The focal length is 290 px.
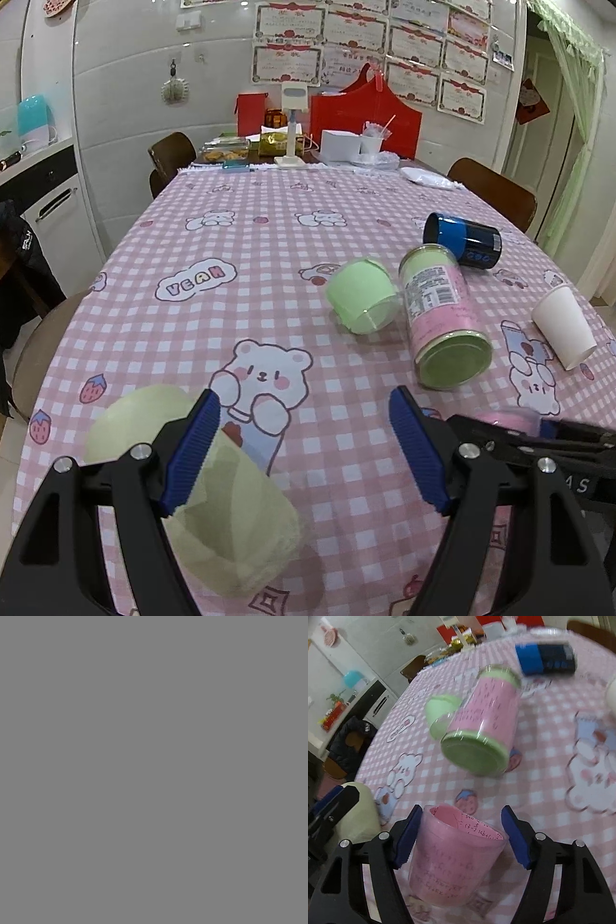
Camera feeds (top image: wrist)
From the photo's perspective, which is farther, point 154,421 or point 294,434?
point 294,434

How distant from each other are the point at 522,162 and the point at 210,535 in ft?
8.560

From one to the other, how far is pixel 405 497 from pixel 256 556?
119mm

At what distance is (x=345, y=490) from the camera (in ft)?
0.532

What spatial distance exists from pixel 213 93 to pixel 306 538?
132.7 centimetres

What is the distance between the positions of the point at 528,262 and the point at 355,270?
1.427 feet

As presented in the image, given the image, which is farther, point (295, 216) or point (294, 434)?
point (295, 216)

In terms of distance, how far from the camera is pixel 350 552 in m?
0.130

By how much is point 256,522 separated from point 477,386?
0.225 meters

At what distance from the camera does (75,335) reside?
0.754 feet

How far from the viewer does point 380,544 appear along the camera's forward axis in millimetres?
133

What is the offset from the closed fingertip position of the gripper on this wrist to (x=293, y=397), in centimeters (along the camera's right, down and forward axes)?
(-0.9, 2.9, 8.5)

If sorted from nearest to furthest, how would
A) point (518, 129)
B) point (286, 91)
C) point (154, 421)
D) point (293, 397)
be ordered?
point (154, 421), point (293, 397), point (286, 91), point (518, 129)

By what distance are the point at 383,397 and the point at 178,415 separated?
158mm

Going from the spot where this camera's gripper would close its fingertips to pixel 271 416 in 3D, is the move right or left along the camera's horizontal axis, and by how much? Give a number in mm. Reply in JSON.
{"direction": "left", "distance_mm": 24}

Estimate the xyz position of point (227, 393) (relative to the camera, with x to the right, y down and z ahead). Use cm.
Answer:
(-6.2, 6.5, 21.1)

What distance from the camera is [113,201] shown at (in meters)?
1.117

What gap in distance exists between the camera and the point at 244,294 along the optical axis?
11.81 inches

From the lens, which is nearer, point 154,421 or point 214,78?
point 154,421

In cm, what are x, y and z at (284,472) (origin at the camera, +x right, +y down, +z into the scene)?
(-1.5, 10.8, 17.0)

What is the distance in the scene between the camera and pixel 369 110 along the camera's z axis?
0.856 m

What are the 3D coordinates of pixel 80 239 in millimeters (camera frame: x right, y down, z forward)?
(-1084, -342, 1057)

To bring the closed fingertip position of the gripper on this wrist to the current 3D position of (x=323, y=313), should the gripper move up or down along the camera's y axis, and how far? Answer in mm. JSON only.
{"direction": "up", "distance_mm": 34}

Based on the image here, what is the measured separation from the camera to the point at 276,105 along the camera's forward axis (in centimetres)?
98.5

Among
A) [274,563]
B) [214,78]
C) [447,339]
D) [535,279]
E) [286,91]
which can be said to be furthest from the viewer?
[214,78]

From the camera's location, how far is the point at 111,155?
0.974 meters

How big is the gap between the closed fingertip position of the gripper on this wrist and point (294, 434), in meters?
0.080
